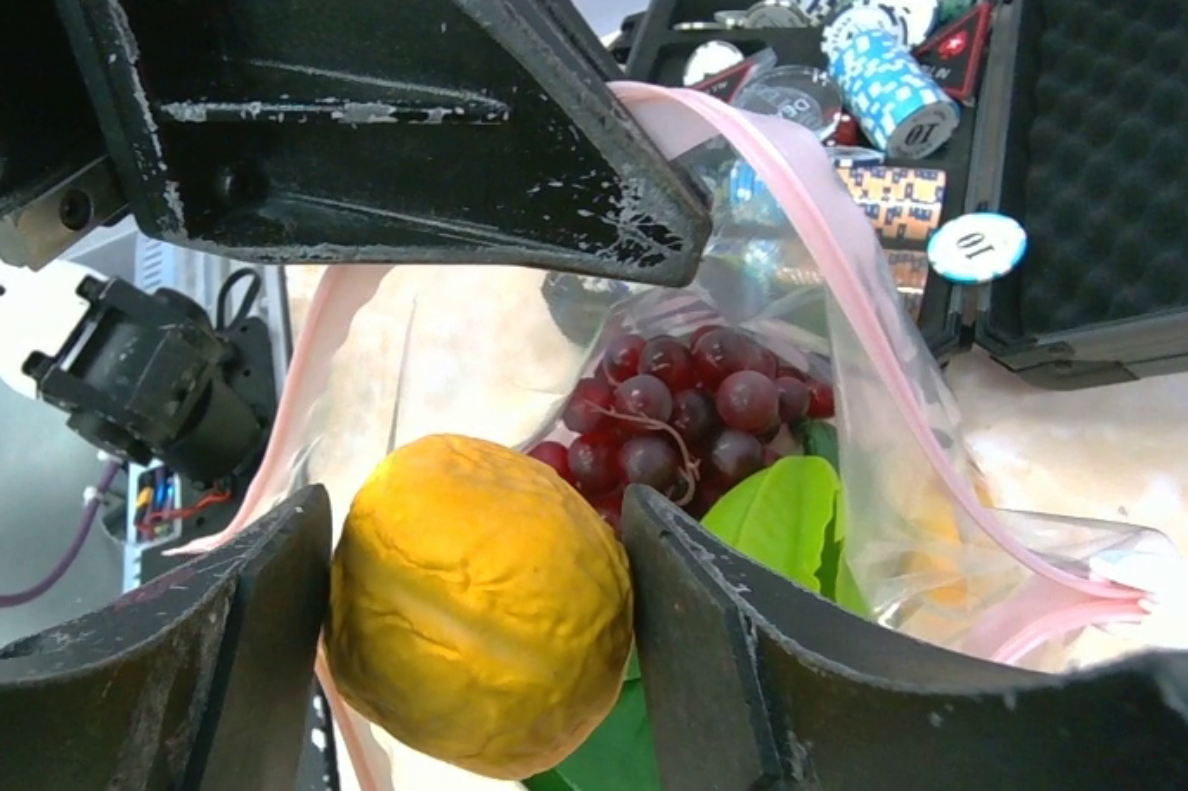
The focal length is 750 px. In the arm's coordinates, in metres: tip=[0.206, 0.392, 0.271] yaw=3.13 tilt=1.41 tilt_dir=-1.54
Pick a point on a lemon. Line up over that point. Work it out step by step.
Lemon: at (480, 580)
Going straight down, the gripper lands at: (479, 502)
Error right in the picture ~ 0.008 m
Error up in the picture ~ -0.024 m
Picture right, in the arm's axes = (cos(yaw), sin(yaw)) = (cos(3.13), sin(3.13)) = (-1.000, 0.012)
Picture up, in the arm's axes = (-sin(yaw), cos(yaw)) = (-0.012, -1.000)
Move = error right * picture right + error up * picture up = 0.008 * (-1.000, 0.012) + (-0.024) * (-0.012, -1.000) = (-0.008, 0.024) m
New position = tip + move = (0.206, 0.392) + (-0.008, 0.024) = (0.198, 0.416) m
Distance to move = sqrt((-0.008)**2 + 0.024**2) = 0.025 m
Lined up before moving (within 0.02 m)? 0.025 >= 0.02, so no
